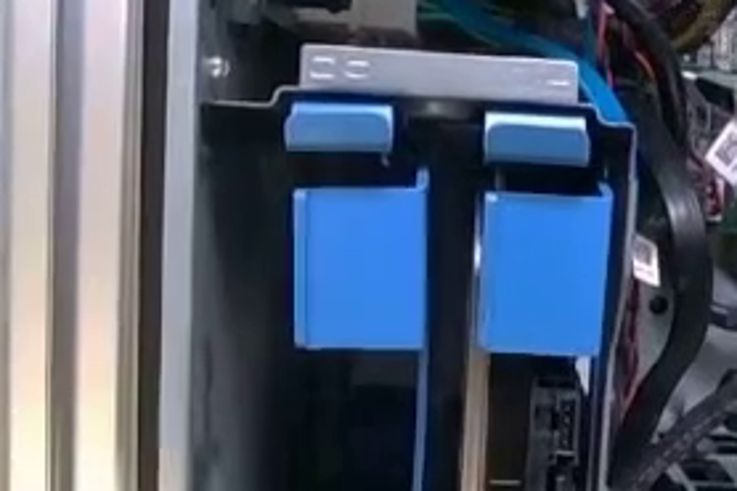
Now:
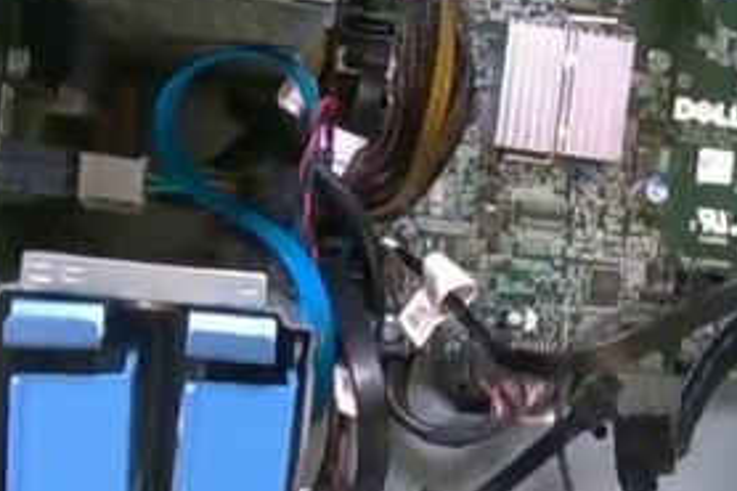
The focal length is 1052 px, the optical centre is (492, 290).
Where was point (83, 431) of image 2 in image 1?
[375, 250]
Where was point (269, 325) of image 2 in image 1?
[579, 124]
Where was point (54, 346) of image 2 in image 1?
[341, 148]
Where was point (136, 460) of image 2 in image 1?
[431, 291]
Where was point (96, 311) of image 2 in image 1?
[384, 112]
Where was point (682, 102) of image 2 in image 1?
out of view
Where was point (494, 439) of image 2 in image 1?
out of view
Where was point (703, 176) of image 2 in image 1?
out of view
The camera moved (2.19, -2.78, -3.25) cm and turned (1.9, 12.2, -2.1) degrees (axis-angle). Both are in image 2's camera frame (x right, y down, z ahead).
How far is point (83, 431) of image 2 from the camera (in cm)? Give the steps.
In image 1: (375, 250)
Lens distortion: small
With the camera's turn undone = (375, 250) rotated by (-1.9, -12.2, 2.1) degrees = (140, 275)
Disparity in y = 275 − 431 = -156 px
Pixels from centre = 275 − 290 = -15 px
Depth = (focal length × move down − pixels from centre × move ahead) ÷ disparity = (1052 × (-2.78) − (-15) × (-3.25)) ÷ (-156) = (-2924.56 − 48.75) ÷ (-156) = -2973.31 ÷ (-156) = 19.1 cm
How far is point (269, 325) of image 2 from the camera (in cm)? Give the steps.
In image 1: (579, 124)
Lens distortion: small
With the camera's turn undone = (579, 124) rotated by (-1.9, -12.2, 2.1) degrees = (360, 158)
Disparity in y = 158 − 325 = -167 px
Pixels from centre = 158 − 290 = -132 px
Depth = (focal length × move down − pixels from centre × move ahead) ÷ disparity = (1052 × (-2.78) − (-132) × (-3.25)) ÷ (-167) = (-2924.56 − 429) ÷ (-167) = -3353.56 ÷ (-167) = 20.1 cm
